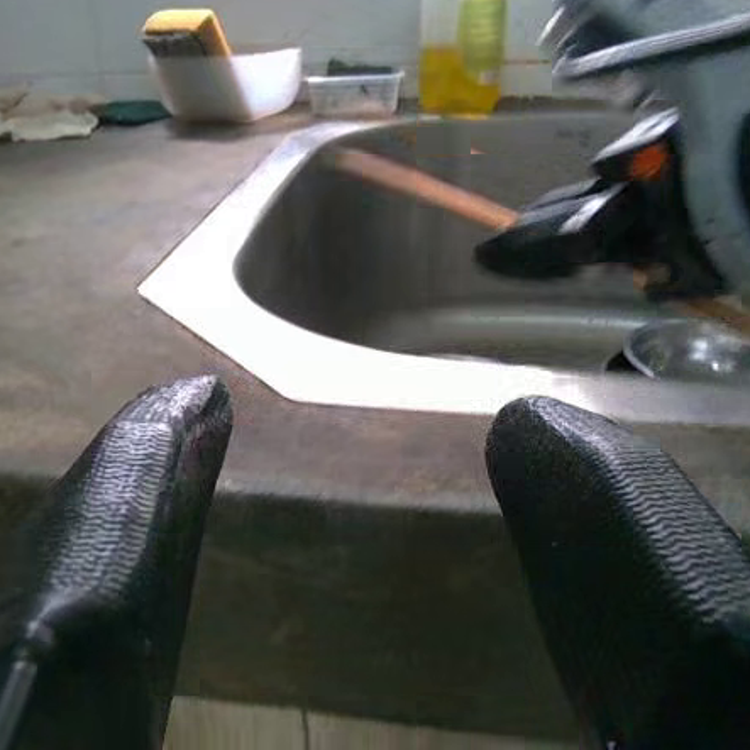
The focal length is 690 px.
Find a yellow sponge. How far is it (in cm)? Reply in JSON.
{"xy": [181, 31], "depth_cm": 52.1}
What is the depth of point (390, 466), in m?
0.148
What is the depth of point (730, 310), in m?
0.225
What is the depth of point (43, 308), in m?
0.238
